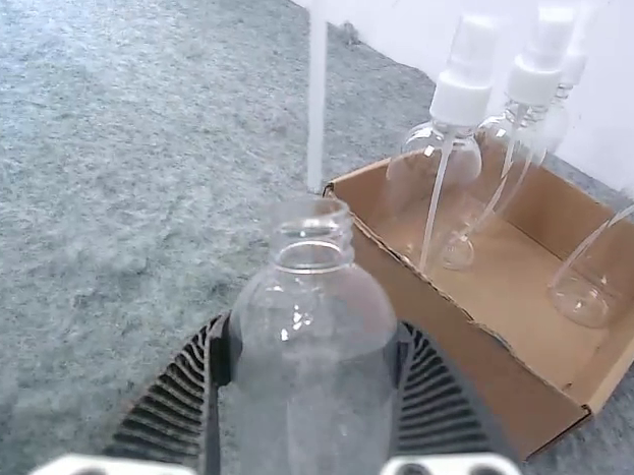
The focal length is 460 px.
Query: What is the direct line distance between the dip tube at (317, 93) and the spot at (596, 390) (inches)?
Result: 13 inches
Query: From the camera, how far is the dip tube at (317, 93) (inches)?
Result: 17 inches
Query: So how far away from us is the spot at (318, 65) in this picture (inches)?
Result: 18 inches
Query: How much distance separates the camera from the spot at (426, 420) (inches)?
Result: 3 inches
Query: How far is it from the spot at (173, 428) over to the spot at (426, 420) (inches)?
Result: 2 inches
Query: Is it more than 20 inches from the camera to the spot at (221, 134)? True or false?
Result: false
